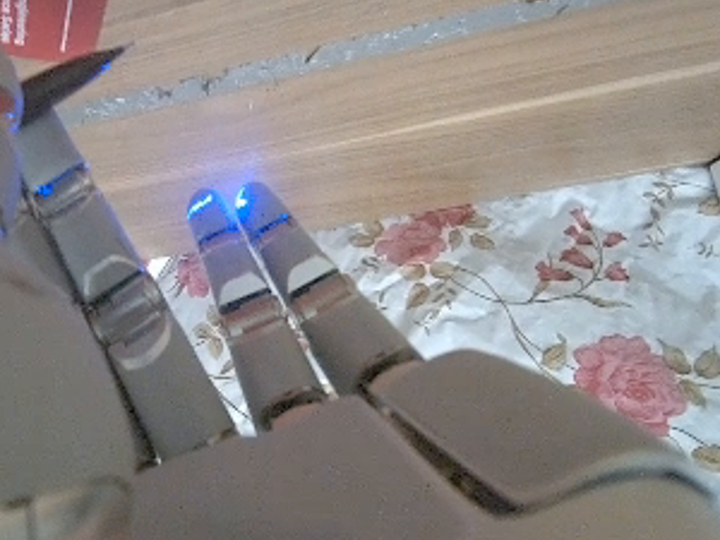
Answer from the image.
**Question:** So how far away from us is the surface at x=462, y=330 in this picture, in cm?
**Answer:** 51.8 cm.

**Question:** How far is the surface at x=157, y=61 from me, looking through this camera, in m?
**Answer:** 0.272 m.

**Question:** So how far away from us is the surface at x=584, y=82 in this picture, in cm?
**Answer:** 40.5 cm.

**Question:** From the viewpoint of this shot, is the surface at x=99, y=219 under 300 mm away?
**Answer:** Yes.

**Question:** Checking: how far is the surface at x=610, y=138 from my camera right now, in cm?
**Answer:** 49.7 cm.

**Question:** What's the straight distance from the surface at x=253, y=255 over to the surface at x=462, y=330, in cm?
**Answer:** 39.3 cm.

